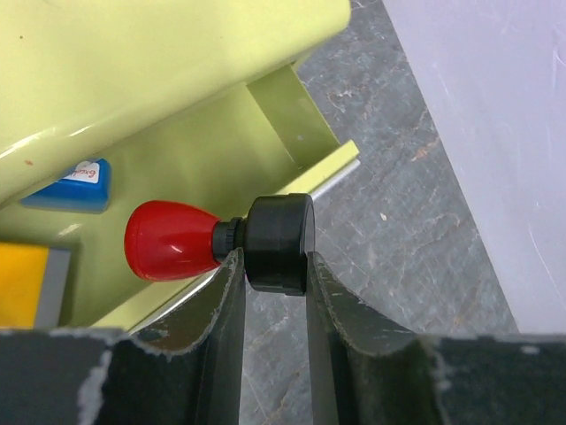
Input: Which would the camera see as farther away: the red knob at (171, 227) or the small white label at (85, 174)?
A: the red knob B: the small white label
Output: B: the small white label
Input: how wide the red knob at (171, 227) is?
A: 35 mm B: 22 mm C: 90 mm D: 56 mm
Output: A: 35 mm
